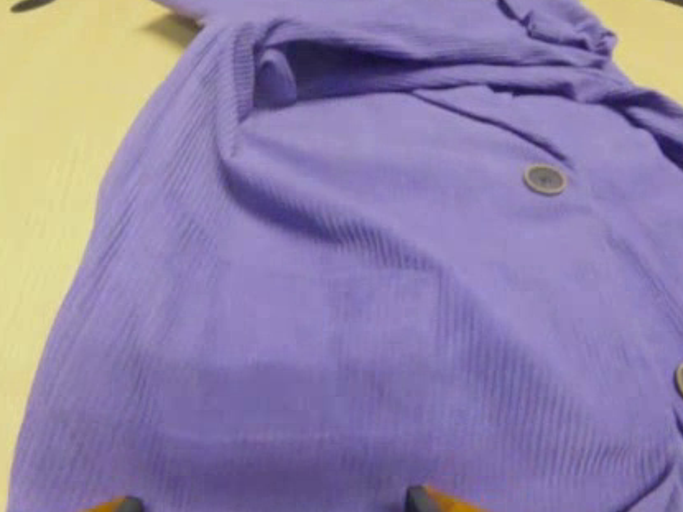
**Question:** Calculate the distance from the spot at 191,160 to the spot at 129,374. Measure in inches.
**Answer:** 4.7

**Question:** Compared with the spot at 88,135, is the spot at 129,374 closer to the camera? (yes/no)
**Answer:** Yes

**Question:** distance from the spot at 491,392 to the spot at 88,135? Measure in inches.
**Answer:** 10.7

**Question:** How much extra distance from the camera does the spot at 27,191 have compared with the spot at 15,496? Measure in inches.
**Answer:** 4.6

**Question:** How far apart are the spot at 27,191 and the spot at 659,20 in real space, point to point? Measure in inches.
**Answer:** 29.9

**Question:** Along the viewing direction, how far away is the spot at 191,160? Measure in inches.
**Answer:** 9.3

